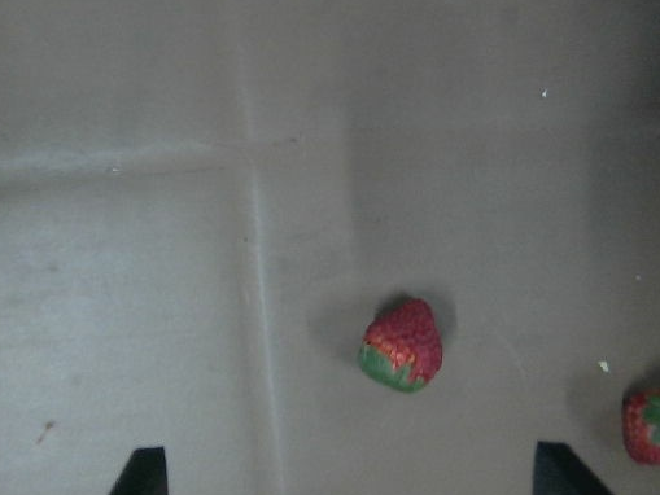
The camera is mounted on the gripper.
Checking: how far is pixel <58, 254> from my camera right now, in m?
0.246 meters, roughly.
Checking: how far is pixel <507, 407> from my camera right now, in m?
0.272 meters, roughly.
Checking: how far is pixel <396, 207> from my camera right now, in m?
0.252 meters, roughly.
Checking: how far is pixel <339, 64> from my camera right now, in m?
0.240 meters, roughly.
